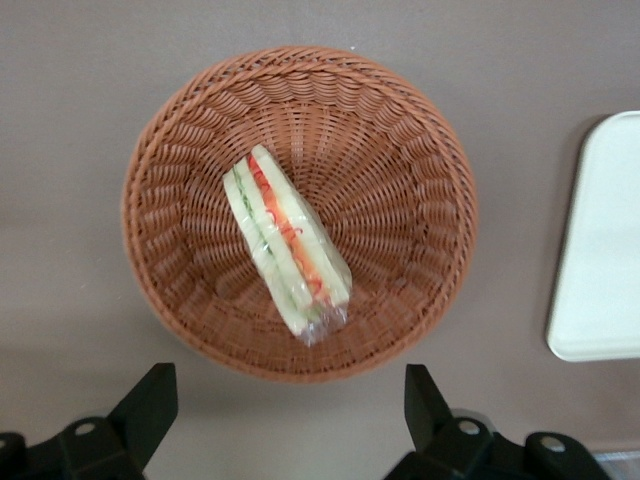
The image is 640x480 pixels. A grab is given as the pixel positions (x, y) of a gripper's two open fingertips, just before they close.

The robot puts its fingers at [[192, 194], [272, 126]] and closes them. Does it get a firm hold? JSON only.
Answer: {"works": false, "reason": "slips"}

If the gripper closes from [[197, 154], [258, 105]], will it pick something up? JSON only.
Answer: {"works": false, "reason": "misses"}

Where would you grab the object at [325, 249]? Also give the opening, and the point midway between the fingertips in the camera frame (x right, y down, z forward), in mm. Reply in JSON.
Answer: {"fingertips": [[266, 307], [345, 247]], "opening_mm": 75, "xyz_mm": [-13, 24, 284]}

